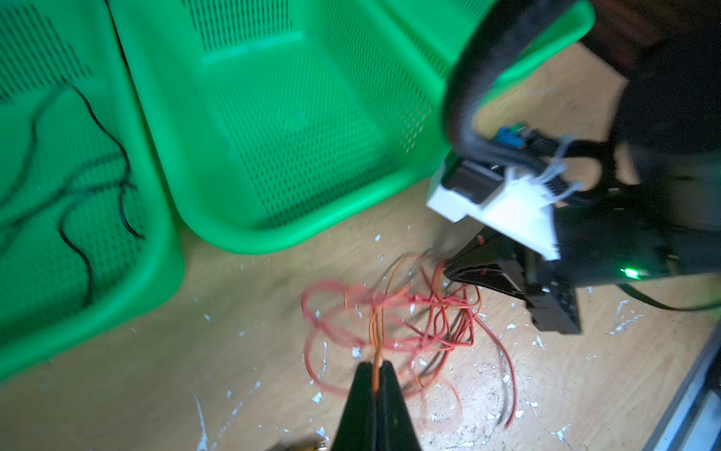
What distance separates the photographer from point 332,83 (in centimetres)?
38.7

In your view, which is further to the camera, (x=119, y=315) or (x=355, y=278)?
(x=355, y=278)

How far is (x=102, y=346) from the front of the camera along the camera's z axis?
248mm

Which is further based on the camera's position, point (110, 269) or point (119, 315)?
point (110, 269)

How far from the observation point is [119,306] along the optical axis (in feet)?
0.568

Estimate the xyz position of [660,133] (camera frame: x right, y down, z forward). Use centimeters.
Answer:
(12.8, -3.7, 10.3)

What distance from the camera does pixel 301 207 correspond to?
307 millimetres

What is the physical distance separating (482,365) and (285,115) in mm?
372

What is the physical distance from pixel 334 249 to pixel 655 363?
377 mm

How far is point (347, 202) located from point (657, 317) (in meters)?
0.389

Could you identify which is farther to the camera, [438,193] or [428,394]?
[428,394]

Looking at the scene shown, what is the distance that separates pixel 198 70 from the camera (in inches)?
14.68

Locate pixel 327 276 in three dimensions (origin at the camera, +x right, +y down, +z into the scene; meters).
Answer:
(-0.035, 0.053, 0.283)

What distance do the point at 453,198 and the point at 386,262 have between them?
146mm

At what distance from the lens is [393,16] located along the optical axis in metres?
0.317

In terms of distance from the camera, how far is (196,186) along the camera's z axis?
8.44 inches

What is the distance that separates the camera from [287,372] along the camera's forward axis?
0.246 m

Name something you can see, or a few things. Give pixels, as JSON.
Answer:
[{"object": "orange cable", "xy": [377, 334]}, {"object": "black cable", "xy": [126, 183]}]
